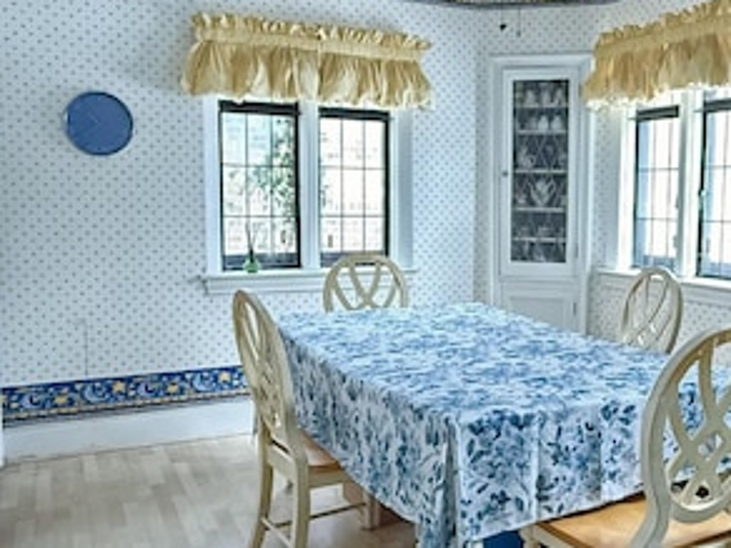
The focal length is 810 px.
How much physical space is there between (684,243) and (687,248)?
3cm

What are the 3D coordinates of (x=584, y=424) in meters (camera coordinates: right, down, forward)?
(0.58, 0.39, 2.06)

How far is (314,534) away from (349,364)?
1.01m

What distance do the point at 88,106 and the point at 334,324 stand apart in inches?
72.5

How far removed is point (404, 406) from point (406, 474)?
0.18m

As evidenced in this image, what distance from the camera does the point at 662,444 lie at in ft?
5.89

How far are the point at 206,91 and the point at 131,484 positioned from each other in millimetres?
1995

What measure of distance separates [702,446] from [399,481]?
813mm

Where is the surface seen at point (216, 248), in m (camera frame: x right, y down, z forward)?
(-0.78, -0.14, 4.67)

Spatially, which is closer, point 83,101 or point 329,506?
point 329,506

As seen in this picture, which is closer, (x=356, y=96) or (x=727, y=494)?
(x=727, y=494)

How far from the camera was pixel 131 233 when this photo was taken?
4.49 meters

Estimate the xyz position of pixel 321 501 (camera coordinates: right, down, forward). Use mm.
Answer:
(-174, 1016, 3696)

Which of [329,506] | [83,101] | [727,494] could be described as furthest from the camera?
[83,101]

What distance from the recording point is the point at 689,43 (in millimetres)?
3894

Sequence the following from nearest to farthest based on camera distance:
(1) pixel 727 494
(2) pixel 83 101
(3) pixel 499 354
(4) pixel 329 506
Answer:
(1) pixel 727 494
(3) pixel 499 354
(4) pixel 329 506
(2) pixel 83 101

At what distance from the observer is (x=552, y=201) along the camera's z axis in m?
4.96

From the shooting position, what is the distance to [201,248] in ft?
15.2

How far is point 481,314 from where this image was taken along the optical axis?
3.58 meters

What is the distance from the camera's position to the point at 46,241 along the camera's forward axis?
4340 millimetres

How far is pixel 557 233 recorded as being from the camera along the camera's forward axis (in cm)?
496

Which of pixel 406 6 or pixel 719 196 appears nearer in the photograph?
pixel 719 196

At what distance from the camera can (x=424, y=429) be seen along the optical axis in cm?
208
